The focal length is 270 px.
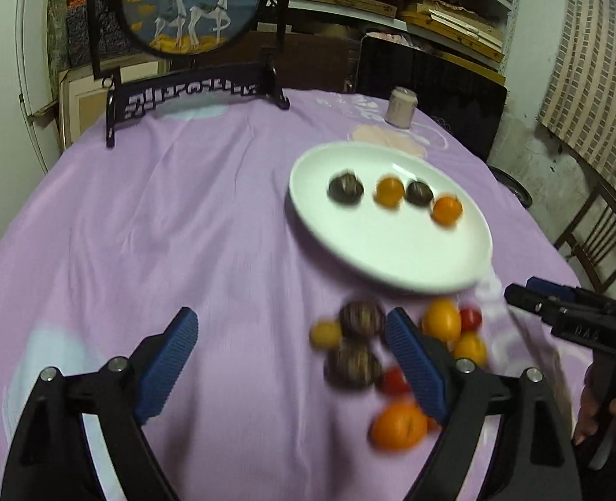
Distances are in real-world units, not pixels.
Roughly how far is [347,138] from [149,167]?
33.9 cm

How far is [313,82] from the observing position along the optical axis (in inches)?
42.67

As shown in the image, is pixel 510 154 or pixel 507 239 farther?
pixel 510 154

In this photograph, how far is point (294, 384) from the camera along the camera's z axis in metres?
0.174

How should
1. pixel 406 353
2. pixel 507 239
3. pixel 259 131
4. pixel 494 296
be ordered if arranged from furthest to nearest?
1. pixel 259 131
2. pixel 507 239
3. pixel 494 296
4. pixel 406 353

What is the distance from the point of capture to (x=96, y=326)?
16.5 centimetres

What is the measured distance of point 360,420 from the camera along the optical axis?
0.164m

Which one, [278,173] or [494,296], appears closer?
[494,296]

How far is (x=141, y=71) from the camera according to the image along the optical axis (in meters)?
0.829

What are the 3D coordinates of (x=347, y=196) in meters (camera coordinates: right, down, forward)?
(0.045, -0.061, 0.300)

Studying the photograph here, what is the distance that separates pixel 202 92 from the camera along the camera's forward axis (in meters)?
0.469

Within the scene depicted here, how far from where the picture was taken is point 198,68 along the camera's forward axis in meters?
0.419

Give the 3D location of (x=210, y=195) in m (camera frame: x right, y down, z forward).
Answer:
(-0.111, -0.063, 0.292)

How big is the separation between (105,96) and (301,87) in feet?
3.122

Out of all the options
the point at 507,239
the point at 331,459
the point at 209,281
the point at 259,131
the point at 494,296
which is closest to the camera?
the point at 331,459

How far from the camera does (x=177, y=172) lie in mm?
315

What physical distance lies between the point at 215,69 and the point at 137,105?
0.177 meters

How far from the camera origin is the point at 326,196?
317 mm

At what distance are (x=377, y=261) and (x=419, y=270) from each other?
1.88 inches

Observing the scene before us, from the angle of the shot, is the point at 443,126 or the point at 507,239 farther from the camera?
the point at 443,126

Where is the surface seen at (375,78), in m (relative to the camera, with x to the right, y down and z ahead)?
(0.321, -0.778, 1.038)

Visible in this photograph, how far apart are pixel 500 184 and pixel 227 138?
0.533m

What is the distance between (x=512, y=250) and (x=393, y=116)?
0.403m
